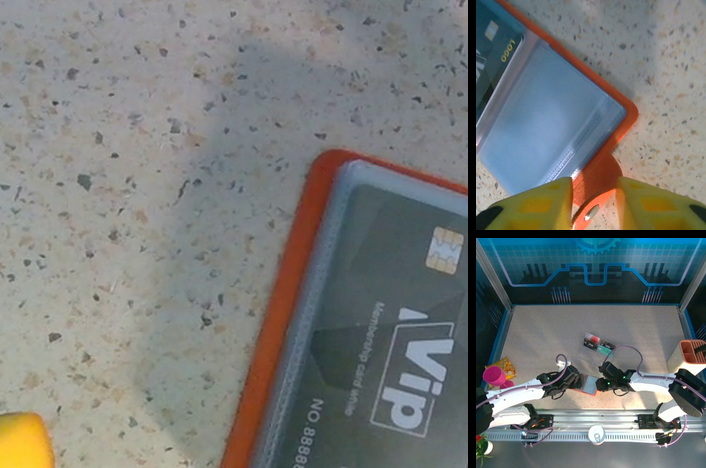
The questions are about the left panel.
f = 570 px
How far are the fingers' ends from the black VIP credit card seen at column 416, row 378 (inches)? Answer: About 2.2 in.
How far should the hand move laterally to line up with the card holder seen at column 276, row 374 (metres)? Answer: Left 0.013 m.
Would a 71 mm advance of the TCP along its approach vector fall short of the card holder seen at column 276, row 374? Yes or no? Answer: No.
